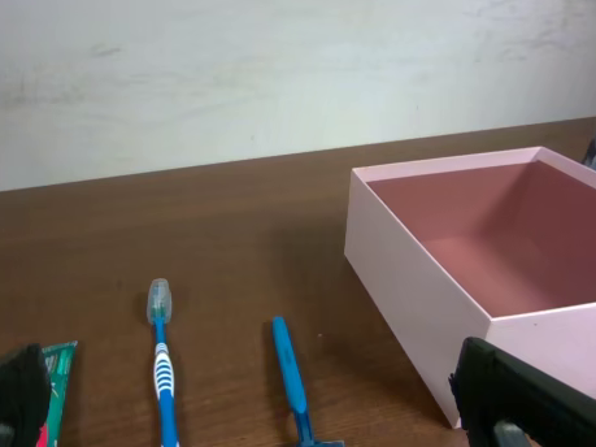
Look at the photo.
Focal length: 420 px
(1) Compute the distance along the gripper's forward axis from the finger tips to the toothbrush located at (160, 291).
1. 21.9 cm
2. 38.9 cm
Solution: 1. 21.9 cm
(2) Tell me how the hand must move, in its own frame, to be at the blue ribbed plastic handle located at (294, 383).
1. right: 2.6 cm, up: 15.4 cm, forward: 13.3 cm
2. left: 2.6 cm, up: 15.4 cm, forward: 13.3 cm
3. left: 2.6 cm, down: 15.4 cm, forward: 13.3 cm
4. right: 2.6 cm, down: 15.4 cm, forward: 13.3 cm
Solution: 4. right: 2.6 cm, down: 15.4 cm, forward: 13.3 cm
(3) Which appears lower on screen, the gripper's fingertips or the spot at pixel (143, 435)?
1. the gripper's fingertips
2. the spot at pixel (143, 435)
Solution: 2. the spot at pixel (143, 435)
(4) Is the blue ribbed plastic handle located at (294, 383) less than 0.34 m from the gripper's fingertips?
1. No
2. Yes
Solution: 2. Yes
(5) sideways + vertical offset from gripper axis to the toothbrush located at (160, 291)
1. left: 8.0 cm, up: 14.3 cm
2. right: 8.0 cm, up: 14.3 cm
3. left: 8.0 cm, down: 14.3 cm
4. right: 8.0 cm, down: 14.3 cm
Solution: 3. left: 8.0 cm, down: 14.3 cm
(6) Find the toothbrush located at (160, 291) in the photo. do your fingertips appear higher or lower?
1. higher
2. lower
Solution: 2. lower
